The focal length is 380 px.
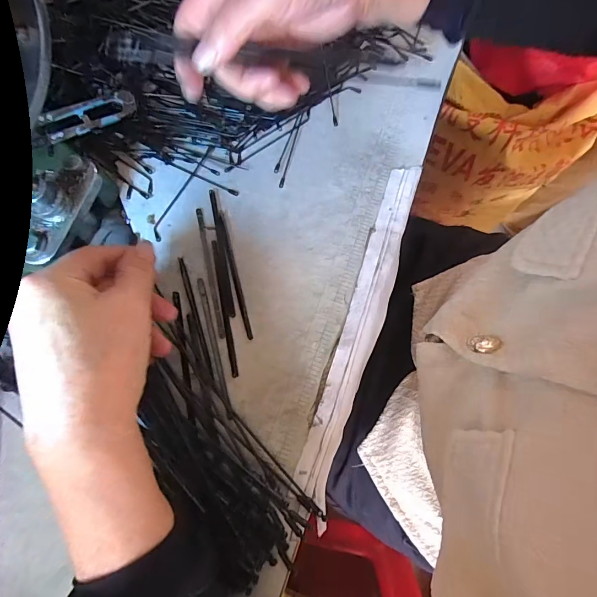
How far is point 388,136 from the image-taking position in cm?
29.9

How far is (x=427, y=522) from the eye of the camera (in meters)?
0.324

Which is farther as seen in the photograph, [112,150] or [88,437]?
[112,150]

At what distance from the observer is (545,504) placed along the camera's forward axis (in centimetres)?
15.7

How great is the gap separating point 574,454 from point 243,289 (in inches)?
8.05

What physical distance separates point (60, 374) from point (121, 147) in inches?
8.12

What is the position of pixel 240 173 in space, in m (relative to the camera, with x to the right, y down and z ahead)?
(-0.044, -0.097, 0.291)

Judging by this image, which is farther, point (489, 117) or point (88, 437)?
point (489, 117)

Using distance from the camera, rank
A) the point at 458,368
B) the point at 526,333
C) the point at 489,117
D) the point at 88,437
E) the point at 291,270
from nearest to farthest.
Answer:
the point at 88,437 → the point at 526,333 → the point at 458,368 → the point at 291,270 → the point at 489,117

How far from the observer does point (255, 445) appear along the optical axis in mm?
243

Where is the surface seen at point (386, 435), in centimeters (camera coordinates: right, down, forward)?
(8.0, 12.4, 34.3)

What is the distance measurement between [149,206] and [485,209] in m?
0.628

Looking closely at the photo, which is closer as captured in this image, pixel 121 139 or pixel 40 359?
pixel 40 359

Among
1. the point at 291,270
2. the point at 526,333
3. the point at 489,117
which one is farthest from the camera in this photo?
the point at 489,117

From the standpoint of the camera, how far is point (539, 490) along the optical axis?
0.528 feet

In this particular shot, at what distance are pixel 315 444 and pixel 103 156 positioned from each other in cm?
26.6

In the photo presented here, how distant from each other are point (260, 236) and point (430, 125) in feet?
0.539

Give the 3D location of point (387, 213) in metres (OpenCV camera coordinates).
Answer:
(0.067, -0.064, 0.284)

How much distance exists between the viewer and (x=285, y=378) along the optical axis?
256 mm

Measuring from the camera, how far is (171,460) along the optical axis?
23.1 cm

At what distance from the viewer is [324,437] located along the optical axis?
0.244m

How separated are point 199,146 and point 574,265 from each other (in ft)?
0.867

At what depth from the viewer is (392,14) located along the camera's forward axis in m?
0.244
